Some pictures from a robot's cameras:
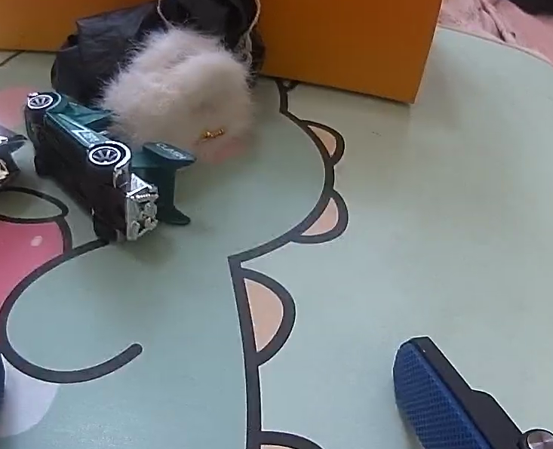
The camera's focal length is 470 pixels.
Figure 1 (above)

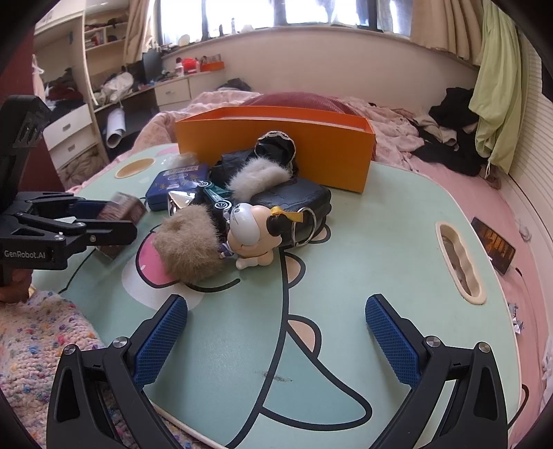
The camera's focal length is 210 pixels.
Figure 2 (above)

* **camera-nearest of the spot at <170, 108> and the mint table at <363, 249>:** The mint table at <363, 249>
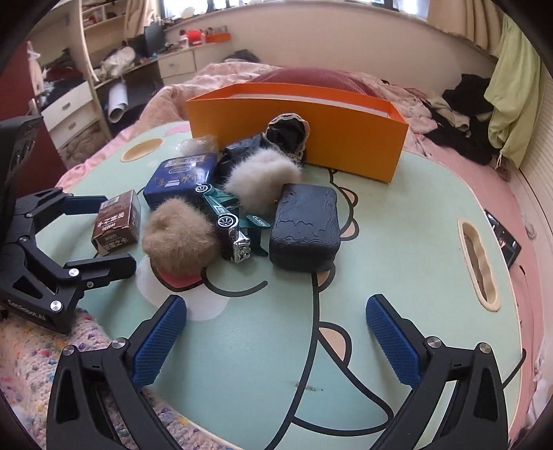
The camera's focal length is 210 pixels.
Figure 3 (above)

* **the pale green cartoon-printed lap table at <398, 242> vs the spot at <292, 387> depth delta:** 6.2 centimetres
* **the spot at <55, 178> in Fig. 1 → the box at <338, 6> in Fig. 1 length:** 13.0 centimetres
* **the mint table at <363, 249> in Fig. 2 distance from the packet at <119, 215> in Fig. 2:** 20.0 centimetres
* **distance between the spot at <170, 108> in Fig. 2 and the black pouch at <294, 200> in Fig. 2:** 157.4 centimetres
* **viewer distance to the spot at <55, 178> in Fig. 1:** 14.9 centimetres
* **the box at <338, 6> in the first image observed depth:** 17.6 centimetres
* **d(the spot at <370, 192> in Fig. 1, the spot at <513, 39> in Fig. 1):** 57.0 centimetres
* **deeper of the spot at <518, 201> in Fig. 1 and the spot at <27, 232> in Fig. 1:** The spot at <518, 201> in Fig. 1
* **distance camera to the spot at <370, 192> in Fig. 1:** 16.7 centimetres
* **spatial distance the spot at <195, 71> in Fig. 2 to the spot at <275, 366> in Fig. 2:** 164.7 centimetres
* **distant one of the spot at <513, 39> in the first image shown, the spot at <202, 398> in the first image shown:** The spot at <513, 39> in the first image shown
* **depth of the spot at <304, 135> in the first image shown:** 18.5 centimetres
